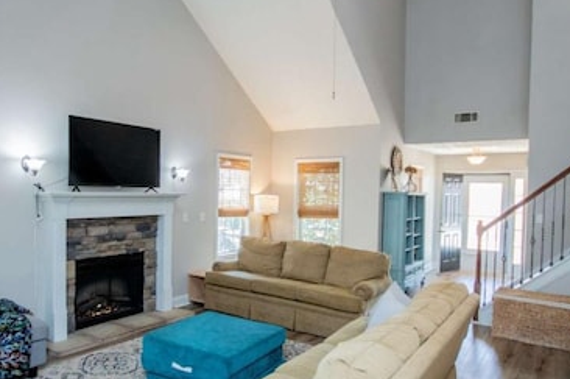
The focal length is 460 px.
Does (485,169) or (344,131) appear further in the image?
(485,169)

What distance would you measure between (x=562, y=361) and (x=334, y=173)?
12.7 ft

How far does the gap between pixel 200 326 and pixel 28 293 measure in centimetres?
203

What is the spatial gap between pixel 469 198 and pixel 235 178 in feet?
17.6

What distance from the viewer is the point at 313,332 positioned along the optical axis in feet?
16.7

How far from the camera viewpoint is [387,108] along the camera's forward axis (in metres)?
7.34

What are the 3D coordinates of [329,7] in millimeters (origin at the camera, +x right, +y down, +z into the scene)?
(499, -2143, 5606)

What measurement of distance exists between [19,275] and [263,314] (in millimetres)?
2714

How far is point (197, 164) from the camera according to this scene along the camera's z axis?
640 cm

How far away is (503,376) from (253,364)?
7.50 ft

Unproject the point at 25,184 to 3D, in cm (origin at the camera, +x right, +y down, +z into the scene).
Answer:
(-263, -5, 441)

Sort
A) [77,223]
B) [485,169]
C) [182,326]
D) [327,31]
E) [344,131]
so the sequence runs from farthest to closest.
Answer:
[485,169] → [344,131] → [327,31] → [77,223] → [182,326]

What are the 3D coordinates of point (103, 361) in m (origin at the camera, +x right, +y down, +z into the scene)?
(-1.69, 1.59, 4.03)

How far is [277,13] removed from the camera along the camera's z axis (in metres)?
5.86

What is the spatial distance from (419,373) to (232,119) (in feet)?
18.0

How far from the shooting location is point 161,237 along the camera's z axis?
5.79m

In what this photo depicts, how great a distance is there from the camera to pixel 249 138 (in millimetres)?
7399

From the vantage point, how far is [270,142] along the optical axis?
311 inches

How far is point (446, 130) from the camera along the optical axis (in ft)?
25.6

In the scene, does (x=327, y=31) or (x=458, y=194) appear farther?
(x=458, y=194)

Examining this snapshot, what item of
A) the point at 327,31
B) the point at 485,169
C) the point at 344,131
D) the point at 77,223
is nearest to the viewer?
the point at 77,223

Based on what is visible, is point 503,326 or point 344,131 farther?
point 344,131

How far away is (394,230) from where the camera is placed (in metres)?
7.24
